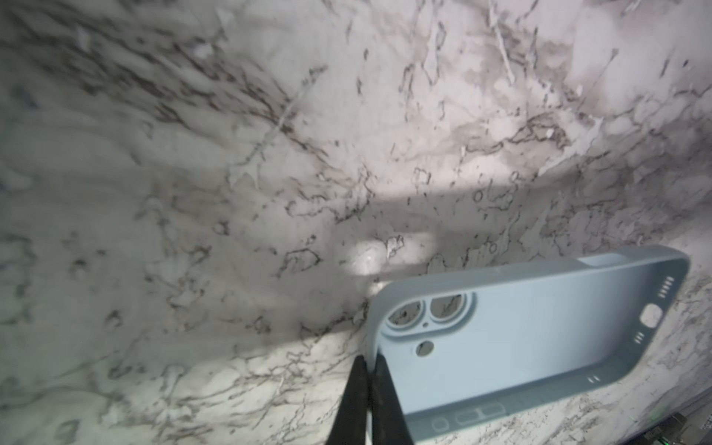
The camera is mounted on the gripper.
point column 366, row 412 distance from lens:
6.9 cm
point column 128, row 57 distance from viewpoint:
6.2 cm
point column 74, row 279 depth (from camera):
7.0 cm
point column 205, row 73 or point column 394, row 254 farther away:
Point column 394, row 254
point column 539, row 258 observed depth:
14.6 cm
